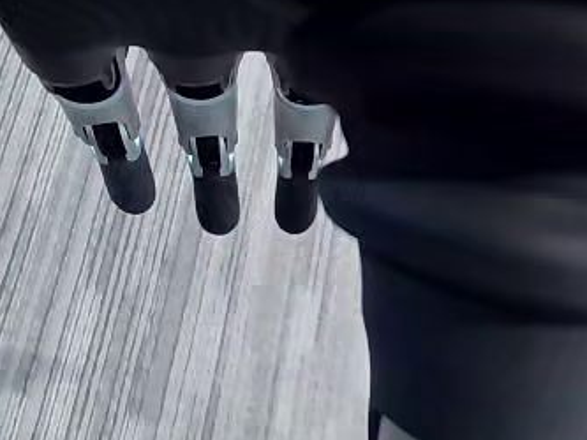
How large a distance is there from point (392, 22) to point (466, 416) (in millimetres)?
46

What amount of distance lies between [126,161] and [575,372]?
5.32 inches

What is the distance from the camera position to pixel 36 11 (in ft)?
0.294

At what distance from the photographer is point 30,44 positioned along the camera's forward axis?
101 millimetres

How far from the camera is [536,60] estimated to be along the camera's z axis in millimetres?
51

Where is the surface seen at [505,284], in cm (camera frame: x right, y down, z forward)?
(2.3, 0.7, 5.6)

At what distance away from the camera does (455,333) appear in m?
0.063

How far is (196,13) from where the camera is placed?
0.079 metres

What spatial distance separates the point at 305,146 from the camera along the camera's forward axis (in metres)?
0.168

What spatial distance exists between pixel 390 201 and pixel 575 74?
22 mm

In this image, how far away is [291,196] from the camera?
19.5 cm

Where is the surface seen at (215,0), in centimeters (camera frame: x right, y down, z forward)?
(-1.0, -2.8, 7.5)

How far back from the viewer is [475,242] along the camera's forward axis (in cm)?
5.6

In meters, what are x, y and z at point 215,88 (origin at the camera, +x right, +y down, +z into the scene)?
(-0.020, -0.034, 0.150)

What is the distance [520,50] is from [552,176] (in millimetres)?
13

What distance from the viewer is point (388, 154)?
0.063m
